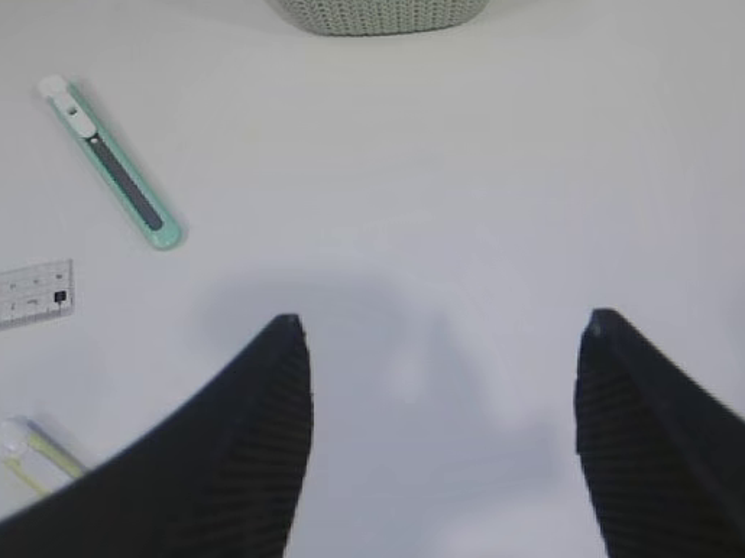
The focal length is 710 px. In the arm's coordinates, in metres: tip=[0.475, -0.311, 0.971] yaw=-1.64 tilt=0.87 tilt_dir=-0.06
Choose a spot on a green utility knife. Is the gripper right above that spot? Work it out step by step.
Green utility knife: pixel (99, 145)
Where the gripper would land: (438, 447)
Offset right in the image ≈ -0.172 m
Offset up in the image ≈ 0.150 m
Image right, in the arm's axes = (cos(yaw), sin(yaw)) = (cos(-1.64), sin(-1.64)) = (-0.069, -0.998)
Image up, in the arm's axes = (-sin(yaw), cos(yaw)) = (0.998, -0.069)
Move = offset right × image right + offset up × image up = -0.172 × (-0.069, -0.998) + 0.150 × (0.998, -0.069) = (0.162, 0.161) m
Goal = tip + move = (0.475, -0.311) + (0.162, 0.161) = (0.637, -0.150) m
Length of the move = √(0.162² + 0.161²) = 0.228 m
Lined up (within 0.02 m)? 0.228 ≥ 0.02, so no
